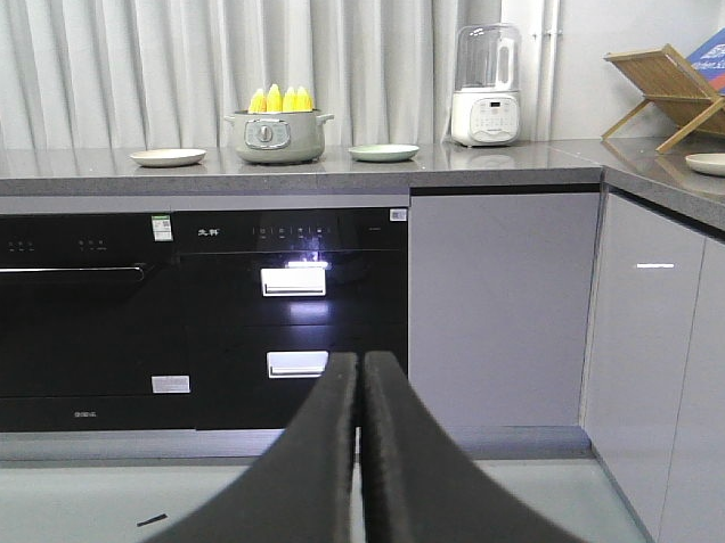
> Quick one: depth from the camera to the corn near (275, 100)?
~159cm
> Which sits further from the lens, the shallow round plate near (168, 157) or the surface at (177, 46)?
the surface at (177, 46)
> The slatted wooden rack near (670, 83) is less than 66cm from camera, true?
no
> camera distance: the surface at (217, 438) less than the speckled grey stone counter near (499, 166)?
no
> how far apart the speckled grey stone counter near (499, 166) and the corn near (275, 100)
~66cm
